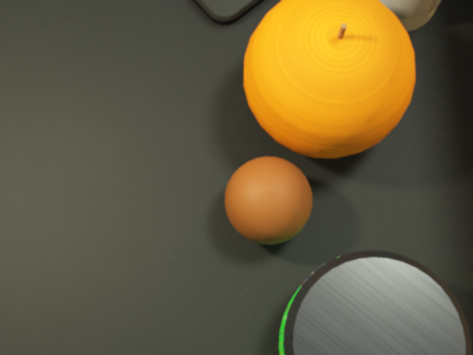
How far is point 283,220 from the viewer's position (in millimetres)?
321

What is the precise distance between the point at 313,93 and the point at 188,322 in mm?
130

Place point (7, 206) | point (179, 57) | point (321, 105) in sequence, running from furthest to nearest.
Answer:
point (179, 57), point (7, 206), point (321, 105)

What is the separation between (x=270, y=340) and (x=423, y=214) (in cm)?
10.3

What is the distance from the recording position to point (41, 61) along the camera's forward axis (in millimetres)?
382

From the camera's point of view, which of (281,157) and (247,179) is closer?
(247,179)

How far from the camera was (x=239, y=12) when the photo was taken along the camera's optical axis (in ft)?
1.257

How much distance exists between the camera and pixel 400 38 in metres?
0.315

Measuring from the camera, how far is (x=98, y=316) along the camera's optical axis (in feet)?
1.132

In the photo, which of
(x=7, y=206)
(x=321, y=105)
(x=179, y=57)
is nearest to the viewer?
(x=321, y=105)

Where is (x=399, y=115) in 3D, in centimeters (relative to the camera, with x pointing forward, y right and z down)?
(32.4, 7.6, -2.9)

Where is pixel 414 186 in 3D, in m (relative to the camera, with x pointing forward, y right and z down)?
(0.365, 0.093, 0.004)

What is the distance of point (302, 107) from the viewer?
308 mm

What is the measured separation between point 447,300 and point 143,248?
0.491 ft

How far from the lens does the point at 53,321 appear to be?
34.4 cm

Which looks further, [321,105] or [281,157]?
[281,157]

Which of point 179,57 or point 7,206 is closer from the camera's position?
point 7,206

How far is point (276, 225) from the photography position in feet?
1.057

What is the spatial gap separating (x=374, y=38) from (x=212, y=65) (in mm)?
107

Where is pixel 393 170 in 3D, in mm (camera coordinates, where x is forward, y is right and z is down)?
(367, 83, -4)

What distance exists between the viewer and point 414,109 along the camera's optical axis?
0.377 meters

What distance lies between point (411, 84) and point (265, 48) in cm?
7.0

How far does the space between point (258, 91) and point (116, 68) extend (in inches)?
3.91
